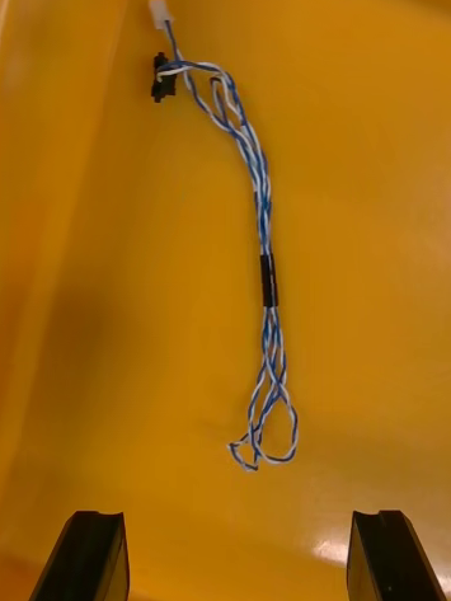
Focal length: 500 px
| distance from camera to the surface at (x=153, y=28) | 16.6 cm |
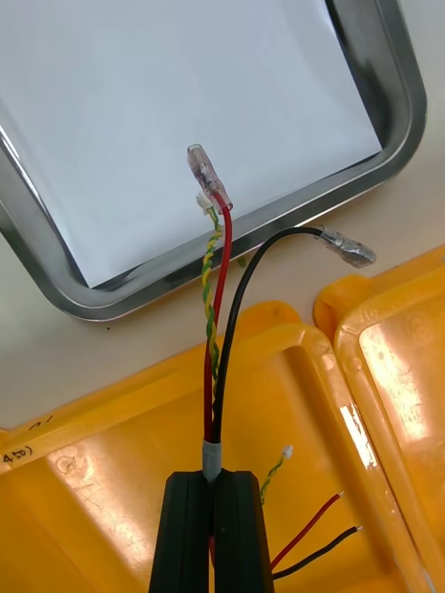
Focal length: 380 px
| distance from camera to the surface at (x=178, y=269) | 23.8 cm |
